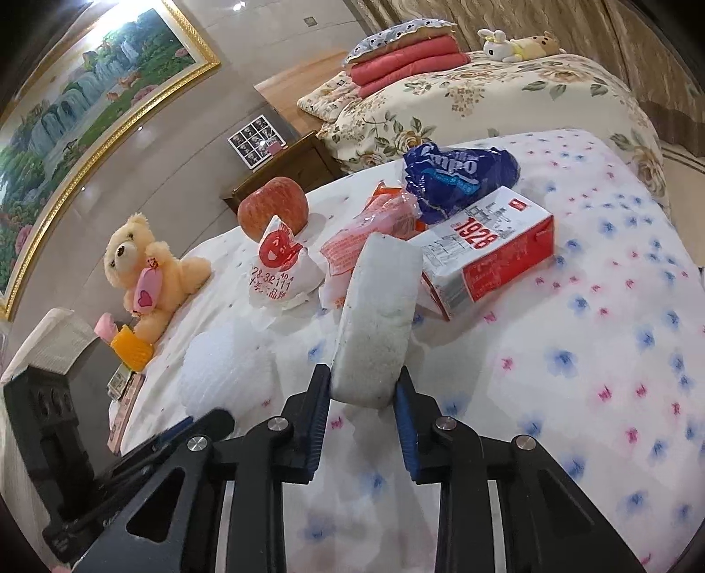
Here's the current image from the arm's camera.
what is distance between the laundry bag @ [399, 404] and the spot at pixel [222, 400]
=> I'd need a view that shows the laundry bag, and this one doesn't.
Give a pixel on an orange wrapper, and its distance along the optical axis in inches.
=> [377, 214], 7.4 in
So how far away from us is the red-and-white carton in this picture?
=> About 5.0 in from the camera.
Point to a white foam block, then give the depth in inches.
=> [379, 308], 4.5 in
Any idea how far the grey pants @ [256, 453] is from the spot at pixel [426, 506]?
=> I can't tell, because I don't see any grey pants.
